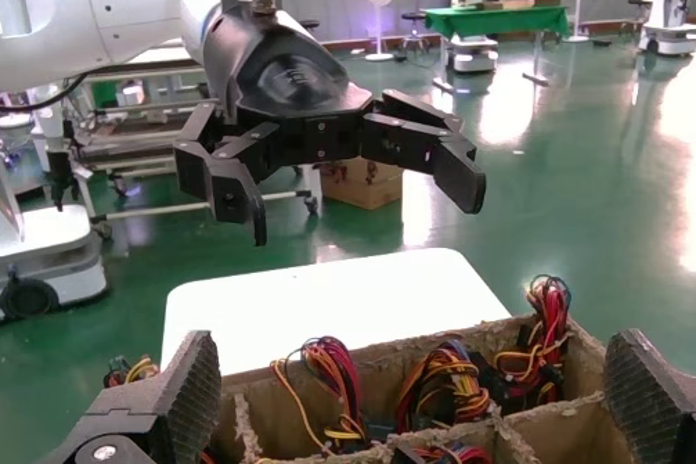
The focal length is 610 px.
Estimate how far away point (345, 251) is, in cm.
268.8
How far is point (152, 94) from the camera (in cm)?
396.9
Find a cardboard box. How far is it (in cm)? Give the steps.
Location: (359, 183)
Endpoints: (321, 183), (401, 183)
Apparent size = 401 − 321 = 80 px
Physical size ≈ 40.6 cm
Distance from the camera = focal length × physical size ÷ apparent size = 610 × 40.6 ÷ 80 = 309.6 cm
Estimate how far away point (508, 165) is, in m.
3.47
